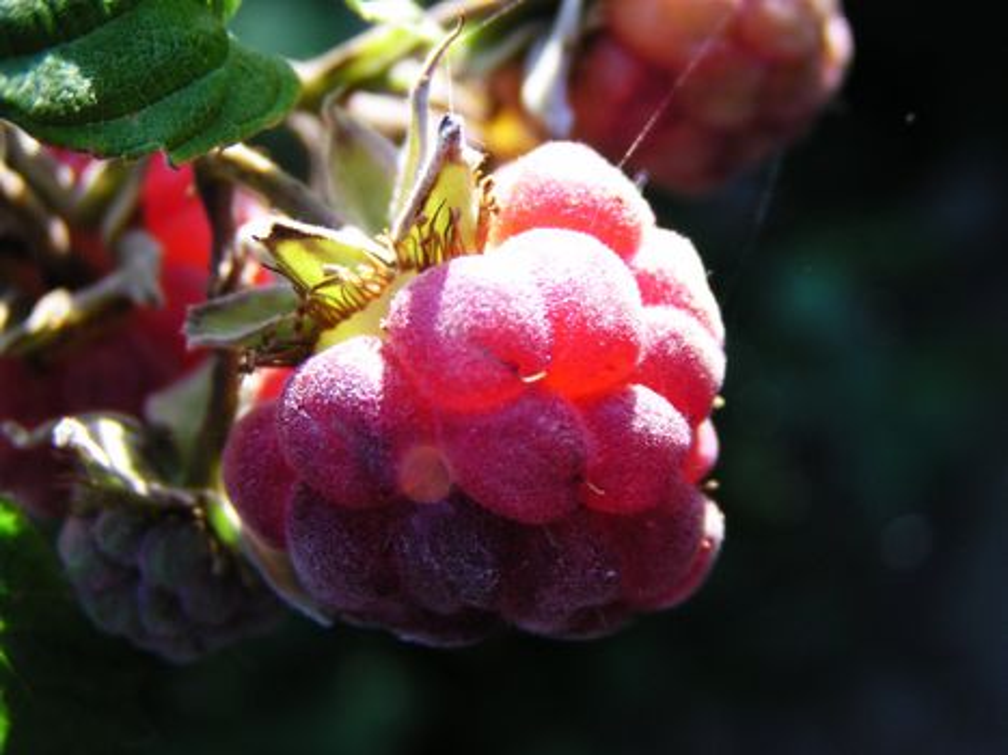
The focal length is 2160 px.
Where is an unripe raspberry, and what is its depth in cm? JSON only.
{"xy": [160, 581], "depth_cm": 8.7}
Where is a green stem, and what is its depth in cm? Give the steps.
Location: (221, 357)
Edge pixels: (208, 158), (212, 486)
Span in the image = √((212 − 208)² + (486 − 158)²) = 328 px
Physical span ≈ 1.3 cm
Depth = focal length × physical span ÷ span in the image = 2160 × 1.3 ÷ 328 = 8.6 cm
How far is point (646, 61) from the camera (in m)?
0.099
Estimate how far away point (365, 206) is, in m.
0.084
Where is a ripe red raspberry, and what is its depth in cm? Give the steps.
Location: (506, 430)
Edge pixels: (311, 594), (700, 270)
Span in the image = √((700 − 311)² + (594 − 270)²) = 506 px
Physical span ≈ 1.8 cm
Depth = focal length × physical span ÷ span in the image = 2160 × 1.8 ÷ 506 = 7.7 cm
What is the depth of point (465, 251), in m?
0.077
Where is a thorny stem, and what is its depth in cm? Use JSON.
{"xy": [268, 184], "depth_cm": 8.4}
